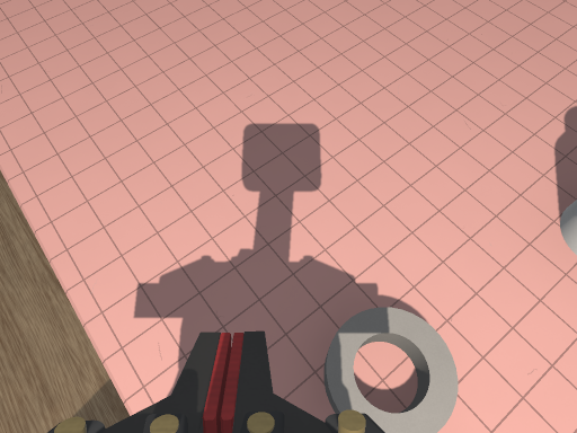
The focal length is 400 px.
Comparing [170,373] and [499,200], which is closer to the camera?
[170,373]

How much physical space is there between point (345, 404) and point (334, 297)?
54 mm

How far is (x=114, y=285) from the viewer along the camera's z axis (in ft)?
0.684

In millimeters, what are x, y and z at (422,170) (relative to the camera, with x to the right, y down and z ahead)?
(81, -28, 240)

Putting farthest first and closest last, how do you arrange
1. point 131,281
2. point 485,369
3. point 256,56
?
point 256,56 → point 131,281 → point 485,369

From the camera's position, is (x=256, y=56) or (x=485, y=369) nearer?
(x=485, y=369)

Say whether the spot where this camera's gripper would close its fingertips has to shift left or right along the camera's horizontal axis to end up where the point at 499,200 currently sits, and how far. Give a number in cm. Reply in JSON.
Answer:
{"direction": "right", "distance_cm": 13.6}

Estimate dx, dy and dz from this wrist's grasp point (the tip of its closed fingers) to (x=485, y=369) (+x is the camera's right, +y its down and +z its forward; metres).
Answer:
(0.106, 0.039, 0.088)

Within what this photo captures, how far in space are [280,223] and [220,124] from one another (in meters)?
0.084

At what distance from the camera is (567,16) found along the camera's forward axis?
12.06 inches

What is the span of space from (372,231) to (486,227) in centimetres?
6.3

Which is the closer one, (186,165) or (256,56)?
(186,165)

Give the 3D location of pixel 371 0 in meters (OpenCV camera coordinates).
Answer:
(0.067, -0.174, 0.320)

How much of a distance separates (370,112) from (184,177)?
128mm

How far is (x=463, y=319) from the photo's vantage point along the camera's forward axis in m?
0.197

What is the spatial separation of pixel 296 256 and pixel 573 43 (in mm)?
264

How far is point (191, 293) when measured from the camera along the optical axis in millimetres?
206

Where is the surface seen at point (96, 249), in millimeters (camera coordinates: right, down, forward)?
(-106, 18, 219)

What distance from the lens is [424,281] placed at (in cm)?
20.7

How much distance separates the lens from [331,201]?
9.09 inches

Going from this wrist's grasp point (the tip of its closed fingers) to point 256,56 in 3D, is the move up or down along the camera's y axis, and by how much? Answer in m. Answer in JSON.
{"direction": "up", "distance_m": 0.149}

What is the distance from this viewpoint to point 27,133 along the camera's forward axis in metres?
0.259

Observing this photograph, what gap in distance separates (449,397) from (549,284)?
0.293 feet

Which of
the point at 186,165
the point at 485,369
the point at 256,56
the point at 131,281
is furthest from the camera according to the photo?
the point at 256,56

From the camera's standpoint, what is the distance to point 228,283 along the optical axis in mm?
208

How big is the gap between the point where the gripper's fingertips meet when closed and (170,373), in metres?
0.107

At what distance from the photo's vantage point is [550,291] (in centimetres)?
20.3
